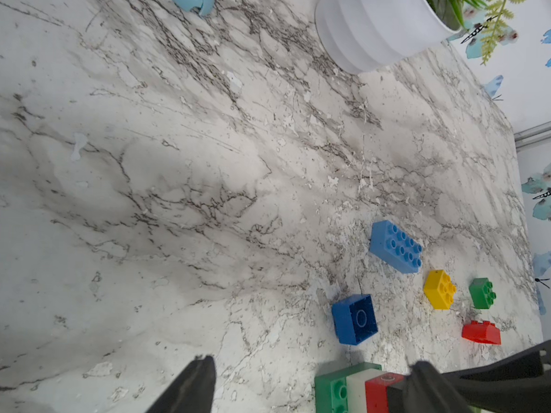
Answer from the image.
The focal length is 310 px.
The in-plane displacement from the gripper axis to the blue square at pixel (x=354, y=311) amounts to 4.1 centimetres right and 11.6 centimetres down.
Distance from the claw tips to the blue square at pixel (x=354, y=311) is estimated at 18.3 centimetres.
